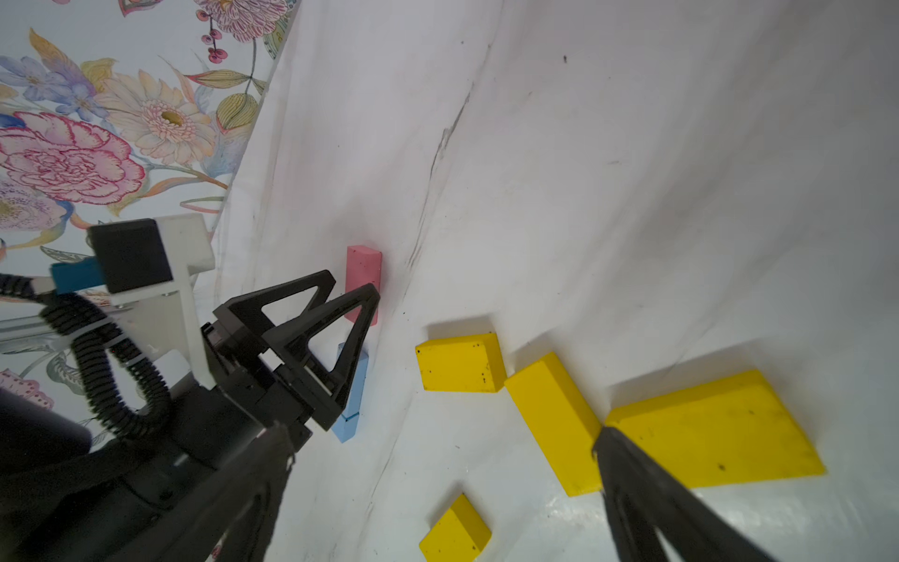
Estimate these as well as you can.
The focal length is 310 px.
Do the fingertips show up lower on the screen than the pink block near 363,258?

Yes.

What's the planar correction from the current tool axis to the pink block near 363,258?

Move 6.4 cm left and 2.0 cm down.

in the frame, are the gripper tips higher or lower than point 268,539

In the frame, the gripper tips appear higher than point 268,539.

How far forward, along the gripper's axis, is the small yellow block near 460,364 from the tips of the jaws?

9.1 cm forward.

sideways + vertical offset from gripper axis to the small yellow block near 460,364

Move 1.2 cm right and 5.1 cm down.

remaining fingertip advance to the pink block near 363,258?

Something like 17.4 cm.

